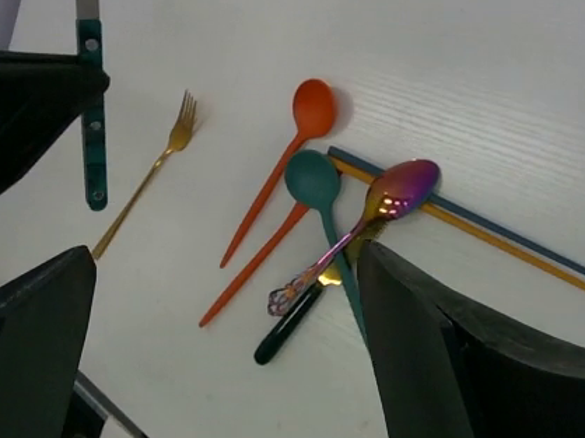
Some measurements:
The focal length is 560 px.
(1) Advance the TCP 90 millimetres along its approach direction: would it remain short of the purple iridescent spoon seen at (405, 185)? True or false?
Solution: True.
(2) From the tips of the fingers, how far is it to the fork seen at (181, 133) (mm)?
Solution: 364 millimetres away.
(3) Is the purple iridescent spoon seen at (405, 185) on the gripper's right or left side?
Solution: I'm going with right.
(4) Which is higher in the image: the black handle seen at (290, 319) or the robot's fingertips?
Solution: In the image, the robot's fingertips appear higher than the black handle seen at (290, 319).
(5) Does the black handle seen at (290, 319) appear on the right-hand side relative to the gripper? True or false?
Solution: True.
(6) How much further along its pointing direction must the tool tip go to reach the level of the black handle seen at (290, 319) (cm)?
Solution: Something like 10.5 centimetres.
